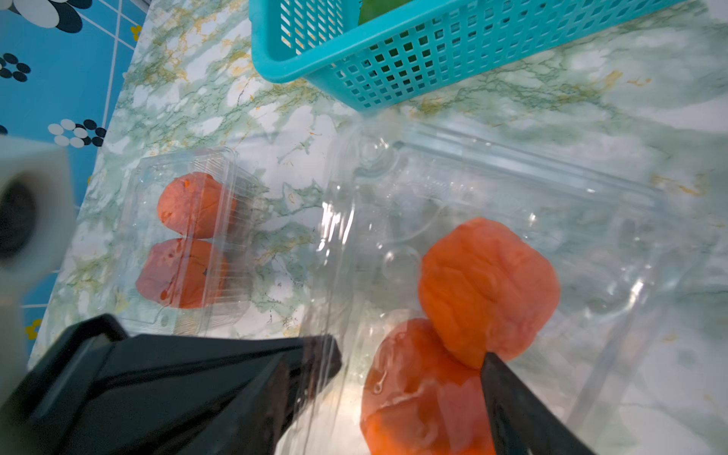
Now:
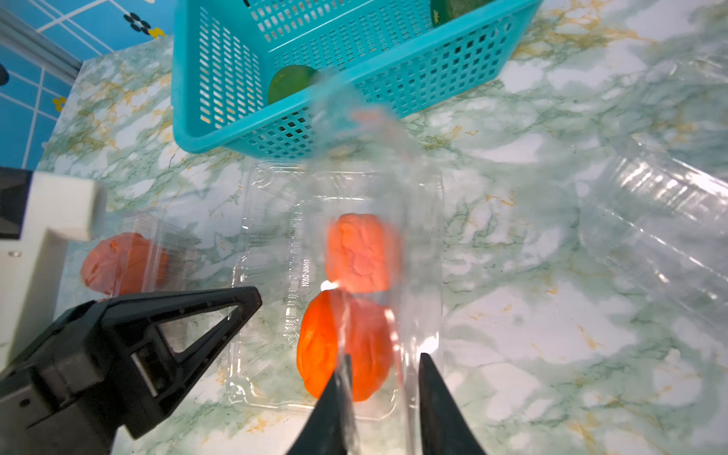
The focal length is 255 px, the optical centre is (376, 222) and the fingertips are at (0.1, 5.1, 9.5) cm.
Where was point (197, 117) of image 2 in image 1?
[278, 38]
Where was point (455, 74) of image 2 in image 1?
out of view
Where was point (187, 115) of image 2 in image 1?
[267, 34]
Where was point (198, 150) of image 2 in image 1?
[279, 79]
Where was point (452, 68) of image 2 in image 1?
out of view
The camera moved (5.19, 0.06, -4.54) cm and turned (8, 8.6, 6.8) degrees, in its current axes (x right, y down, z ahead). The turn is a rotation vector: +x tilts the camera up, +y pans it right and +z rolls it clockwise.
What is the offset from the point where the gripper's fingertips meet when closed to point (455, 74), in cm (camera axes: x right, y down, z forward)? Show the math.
Same point in image 1: out of view, so can't triangulate
Estimated depth ≈ 25.3 cm
Right of the camera ≈ 7.8 cm
Down from the camera ≈ -13.7 cm
Offset = (right, down, depth) - fingertips = (7.8, -13.7, 25.3) - (0.1, 5.1, 9.5) = (7.7, -18.8, 15.8) cm
Between the fingers? no
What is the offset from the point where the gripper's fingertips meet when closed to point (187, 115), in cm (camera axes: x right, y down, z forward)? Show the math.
Same point in image 1: (267, 34)
Lens distortion: small, but non-square pixels can throw off triangulation
Estimated depth ≈ 23.4 cm
Right of the camera ≈ -17.5 cm
Down from the camera ≈ -9.3 cm
Offset = (right, down, depth) - fingertips = (-17.5, -9.3, 23.4) - (0.1, 5.1, 9.5) = (-17.6, -14.4, 13.9) cm
Between the fingers? no
